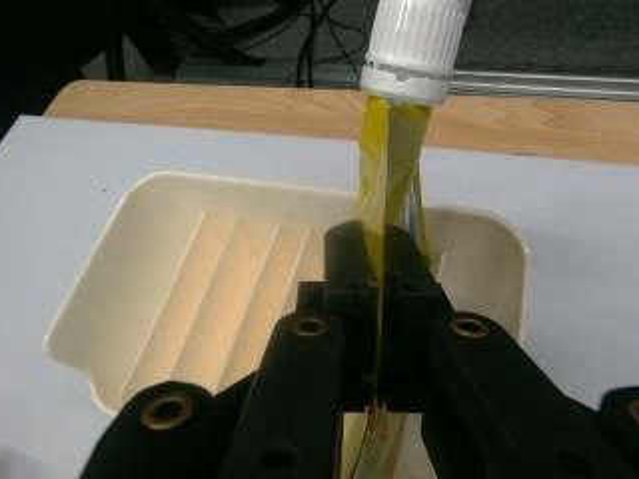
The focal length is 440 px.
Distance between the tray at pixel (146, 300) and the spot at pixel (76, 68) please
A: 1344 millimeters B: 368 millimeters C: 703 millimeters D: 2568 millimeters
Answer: A
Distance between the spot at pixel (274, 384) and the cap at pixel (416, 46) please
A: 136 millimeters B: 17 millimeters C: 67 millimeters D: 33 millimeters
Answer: C
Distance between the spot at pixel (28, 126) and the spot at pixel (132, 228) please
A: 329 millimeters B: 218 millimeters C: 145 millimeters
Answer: A
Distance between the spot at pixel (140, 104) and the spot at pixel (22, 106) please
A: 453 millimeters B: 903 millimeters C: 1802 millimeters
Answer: B
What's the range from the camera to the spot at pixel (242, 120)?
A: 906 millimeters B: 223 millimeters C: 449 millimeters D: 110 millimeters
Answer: C
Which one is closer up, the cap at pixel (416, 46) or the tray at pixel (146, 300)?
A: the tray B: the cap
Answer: B
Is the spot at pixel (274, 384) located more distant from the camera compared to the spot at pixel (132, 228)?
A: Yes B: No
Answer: B
